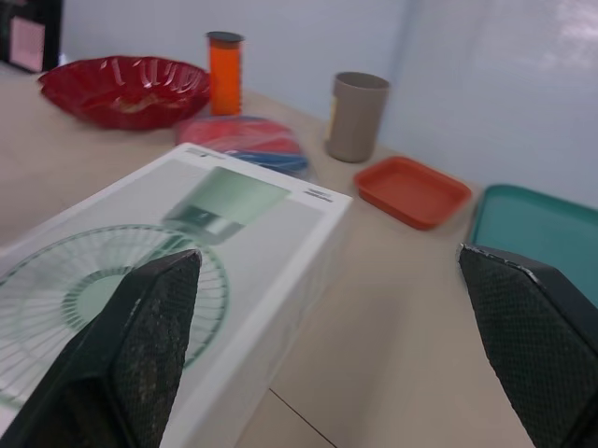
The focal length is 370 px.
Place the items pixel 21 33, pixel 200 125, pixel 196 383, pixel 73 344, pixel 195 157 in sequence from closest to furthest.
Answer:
pixel 73 344
pixel 196 383
pixel 195 157
pixel 200 125
pixel 21 33

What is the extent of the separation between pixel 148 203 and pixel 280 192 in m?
0.093

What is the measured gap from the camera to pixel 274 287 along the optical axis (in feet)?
0.668

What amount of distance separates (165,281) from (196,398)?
3.75 inches

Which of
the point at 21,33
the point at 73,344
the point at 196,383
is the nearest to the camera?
the point at 73,344

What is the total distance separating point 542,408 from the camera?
67 millimetres

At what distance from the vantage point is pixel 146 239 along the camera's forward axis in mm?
214

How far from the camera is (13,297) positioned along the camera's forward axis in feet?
0.560

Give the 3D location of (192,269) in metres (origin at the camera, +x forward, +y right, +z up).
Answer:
(0.096, -0.029, -0.012)

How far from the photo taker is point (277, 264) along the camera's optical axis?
21.8 cm

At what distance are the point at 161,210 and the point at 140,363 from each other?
0.189 m

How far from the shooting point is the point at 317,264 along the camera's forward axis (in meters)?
0.245

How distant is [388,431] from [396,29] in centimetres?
61.2

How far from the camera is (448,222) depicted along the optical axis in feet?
1.454

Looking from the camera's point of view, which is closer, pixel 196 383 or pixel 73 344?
pixel 73 344

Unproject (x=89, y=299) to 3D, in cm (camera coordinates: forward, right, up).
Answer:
(17.4, -10.1, -3.6)

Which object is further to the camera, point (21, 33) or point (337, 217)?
point (21, 33)

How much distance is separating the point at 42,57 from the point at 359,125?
27.97 inches

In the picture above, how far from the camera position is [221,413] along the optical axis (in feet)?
0.544

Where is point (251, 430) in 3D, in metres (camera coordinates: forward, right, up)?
(0.223, -0.030, -0.127)

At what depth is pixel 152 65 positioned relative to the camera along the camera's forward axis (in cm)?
62.1

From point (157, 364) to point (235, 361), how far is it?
10.0 cm

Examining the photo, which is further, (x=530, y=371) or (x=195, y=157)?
(x=195, y=157)
